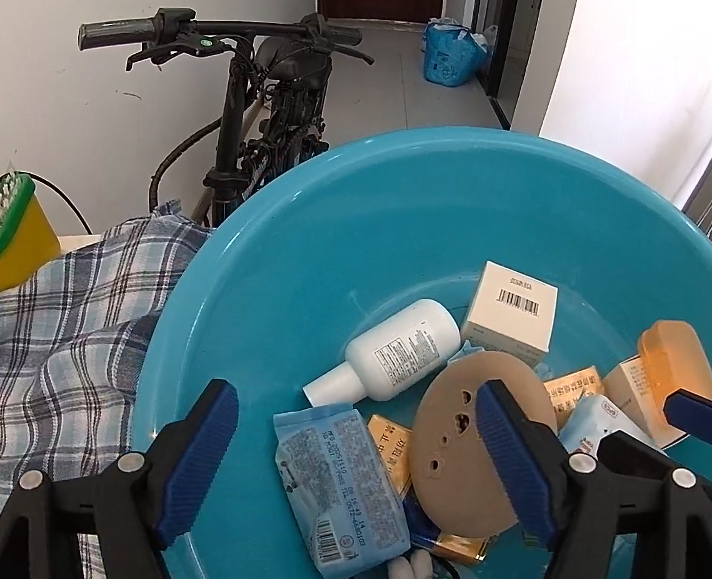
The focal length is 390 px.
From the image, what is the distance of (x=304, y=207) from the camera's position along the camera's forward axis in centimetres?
19.1

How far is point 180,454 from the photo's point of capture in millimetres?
75

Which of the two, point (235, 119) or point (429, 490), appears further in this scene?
point (235, 119)

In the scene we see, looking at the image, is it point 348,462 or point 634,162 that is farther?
point 634,162

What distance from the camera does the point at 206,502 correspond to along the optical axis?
108 millimetres

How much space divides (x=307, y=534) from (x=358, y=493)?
3.1 centimetres

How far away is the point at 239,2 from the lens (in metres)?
1.323

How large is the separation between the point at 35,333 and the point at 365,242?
26.4cm

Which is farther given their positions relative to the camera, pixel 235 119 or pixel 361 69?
pixel 361 69

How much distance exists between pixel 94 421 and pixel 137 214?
907mm

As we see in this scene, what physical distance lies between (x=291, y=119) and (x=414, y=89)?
144.3cm

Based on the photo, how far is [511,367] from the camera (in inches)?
5.51

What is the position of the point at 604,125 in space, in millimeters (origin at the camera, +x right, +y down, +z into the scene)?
(965, -632, 1162)

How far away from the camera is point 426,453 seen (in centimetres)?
16.3

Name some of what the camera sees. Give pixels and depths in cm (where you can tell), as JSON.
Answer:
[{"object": "blue wipes pack", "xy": [342, 486], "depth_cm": 14.9}, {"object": "checked cloth", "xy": [20, 361]}]

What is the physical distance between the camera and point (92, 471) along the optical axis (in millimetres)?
170

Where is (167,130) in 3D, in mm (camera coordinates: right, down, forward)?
(-584, -489, 1011)

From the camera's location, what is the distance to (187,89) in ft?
3.550
